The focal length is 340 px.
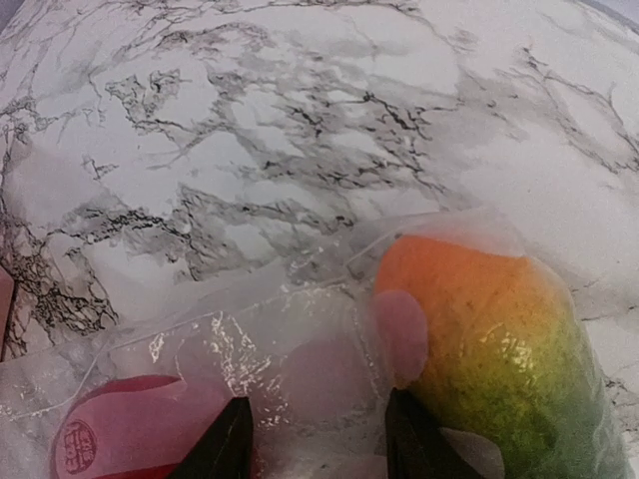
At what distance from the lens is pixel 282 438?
0.121m

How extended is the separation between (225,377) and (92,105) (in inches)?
7.72

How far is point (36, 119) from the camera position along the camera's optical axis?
20.7 centimetres

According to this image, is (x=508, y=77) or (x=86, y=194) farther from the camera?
(x=86, y=194)

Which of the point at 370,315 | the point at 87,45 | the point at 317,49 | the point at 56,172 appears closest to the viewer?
the point at 370,315

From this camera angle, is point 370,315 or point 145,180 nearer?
point 370,315

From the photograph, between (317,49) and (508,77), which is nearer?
(508,77)

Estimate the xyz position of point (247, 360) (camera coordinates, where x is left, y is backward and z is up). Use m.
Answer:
(0.026, -0.132, -0.050)

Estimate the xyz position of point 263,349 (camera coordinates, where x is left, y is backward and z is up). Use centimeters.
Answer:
(2.0, -13.2, -4.5)

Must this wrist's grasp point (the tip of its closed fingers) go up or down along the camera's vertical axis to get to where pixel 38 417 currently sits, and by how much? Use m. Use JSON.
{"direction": "down", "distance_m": 0.065}

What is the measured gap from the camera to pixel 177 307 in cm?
14.5

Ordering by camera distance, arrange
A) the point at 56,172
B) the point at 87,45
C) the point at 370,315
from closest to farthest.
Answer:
the point at 370,315
the point at 56,172
the point at 87,45

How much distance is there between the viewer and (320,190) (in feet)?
0.469

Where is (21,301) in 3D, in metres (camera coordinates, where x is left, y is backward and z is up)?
(0.195, -0.170, -0.043)

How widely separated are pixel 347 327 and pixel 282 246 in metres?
0.042

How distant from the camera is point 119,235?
0.161 m

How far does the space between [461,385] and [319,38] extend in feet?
0.556

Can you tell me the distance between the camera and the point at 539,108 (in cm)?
13.0

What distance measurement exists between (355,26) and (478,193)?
10.8 centimetres

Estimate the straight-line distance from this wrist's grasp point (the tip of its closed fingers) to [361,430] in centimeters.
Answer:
3.6

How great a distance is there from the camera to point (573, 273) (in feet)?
0.372

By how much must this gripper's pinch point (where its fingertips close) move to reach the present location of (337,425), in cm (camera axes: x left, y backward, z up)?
(-0.8, -2.5, -2.1)

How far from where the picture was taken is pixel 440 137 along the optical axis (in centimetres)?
13.7

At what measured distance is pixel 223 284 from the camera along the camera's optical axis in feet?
0.469

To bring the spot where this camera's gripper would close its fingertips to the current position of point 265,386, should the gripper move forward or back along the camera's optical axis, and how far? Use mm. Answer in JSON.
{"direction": "forward", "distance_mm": 34}

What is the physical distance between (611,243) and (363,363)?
12.1 centimetres

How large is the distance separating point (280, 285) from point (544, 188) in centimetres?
12.0
